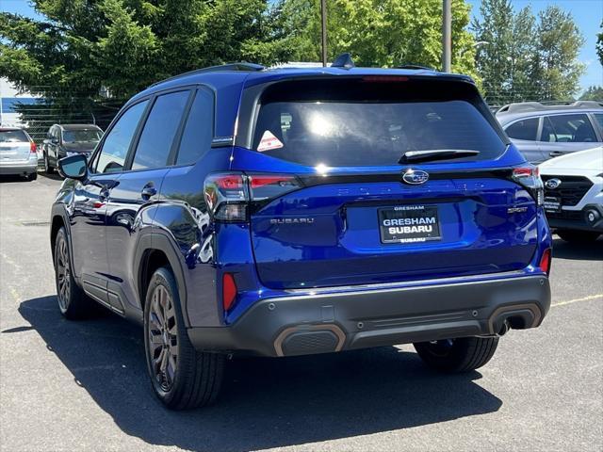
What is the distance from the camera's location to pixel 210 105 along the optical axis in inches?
163

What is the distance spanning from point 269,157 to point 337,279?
2.17 ft

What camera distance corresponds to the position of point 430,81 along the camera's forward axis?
4.15m

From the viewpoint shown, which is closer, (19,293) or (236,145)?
(236,145)

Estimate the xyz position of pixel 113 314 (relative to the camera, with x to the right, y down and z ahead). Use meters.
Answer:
(-1.67, 0.79, 6.84)

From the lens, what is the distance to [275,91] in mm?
3850

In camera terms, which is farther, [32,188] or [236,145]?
[32,188]

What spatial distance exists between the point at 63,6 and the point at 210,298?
3046 cm

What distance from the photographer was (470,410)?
169 inches

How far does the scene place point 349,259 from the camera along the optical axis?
365 centimetres

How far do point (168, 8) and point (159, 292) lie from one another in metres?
29.0

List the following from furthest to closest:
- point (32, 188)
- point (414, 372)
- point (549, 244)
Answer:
point (32, 188) → point (414, 372) → point (549, 244)

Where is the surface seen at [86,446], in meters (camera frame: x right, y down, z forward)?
(-1.07, 1.10, 3.83)

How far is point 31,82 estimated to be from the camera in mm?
31188

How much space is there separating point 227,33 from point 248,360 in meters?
27.9

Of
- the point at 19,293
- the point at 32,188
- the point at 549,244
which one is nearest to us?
the point at 549,244

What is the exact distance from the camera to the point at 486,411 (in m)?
4.26

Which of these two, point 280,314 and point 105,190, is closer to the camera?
point 280,314

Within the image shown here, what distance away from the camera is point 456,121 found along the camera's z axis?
4137 mm

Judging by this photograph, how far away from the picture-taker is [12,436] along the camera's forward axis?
3.98 metres

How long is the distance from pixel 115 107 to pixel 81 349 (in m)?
28.6

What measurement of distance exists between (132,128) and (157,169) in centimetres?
91

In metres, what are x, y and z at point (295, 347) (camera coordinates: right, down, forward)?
(-0.03, 0.57, 3.61)
